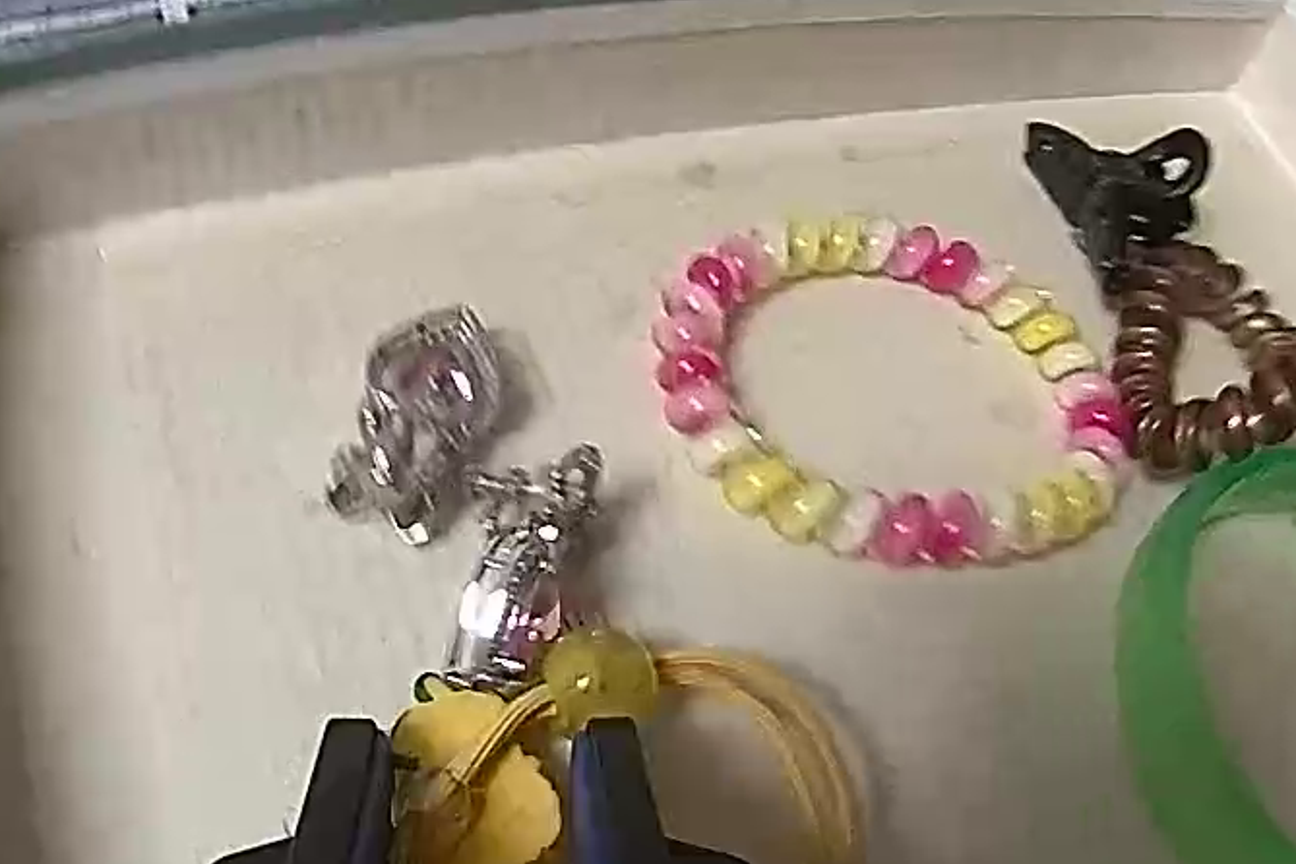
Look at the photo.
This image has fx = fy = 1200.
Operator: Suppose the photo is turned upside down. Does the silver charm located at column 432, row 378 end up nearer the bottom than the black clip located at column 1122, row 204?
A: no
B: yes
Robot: A
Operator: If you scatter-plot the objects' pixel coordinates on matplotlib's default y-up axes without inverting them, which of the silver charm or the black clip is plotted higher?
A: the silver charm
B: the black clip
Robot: A
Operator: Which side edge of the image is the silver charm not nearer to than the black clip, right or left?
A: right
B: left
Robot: A
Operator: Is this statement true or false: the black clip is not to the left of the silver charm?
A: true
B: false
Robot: A
